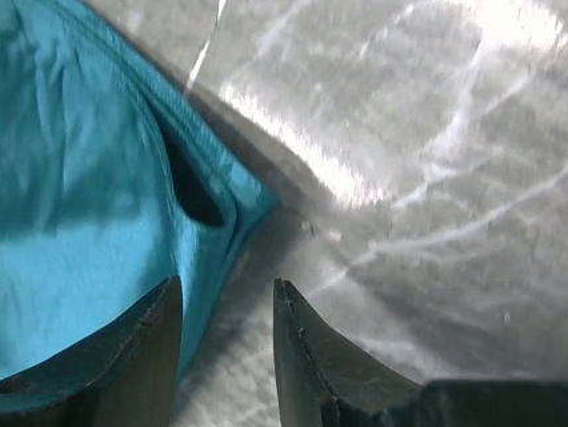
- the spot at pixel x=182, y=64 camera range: 19.7 centimetres.
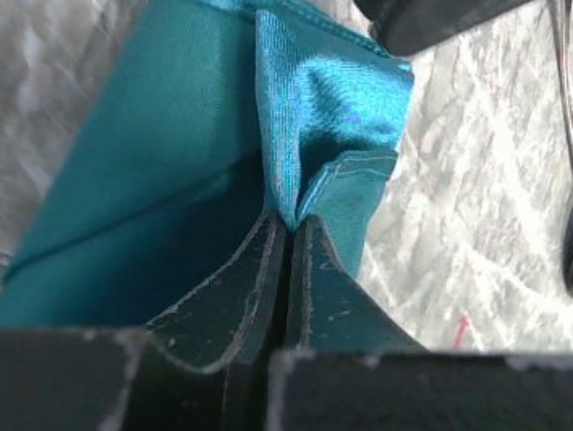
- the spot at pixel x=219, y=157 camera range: 14.9 centimetres.
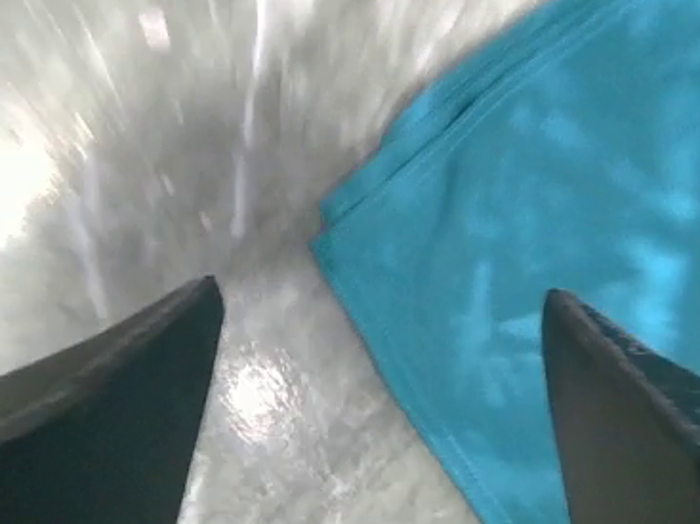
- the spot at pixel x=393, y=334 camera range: 25.4 centimetres.
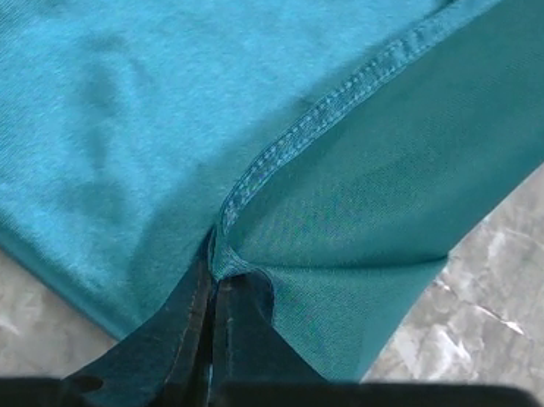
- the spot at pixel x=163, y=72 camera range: 16.8 centimetres.
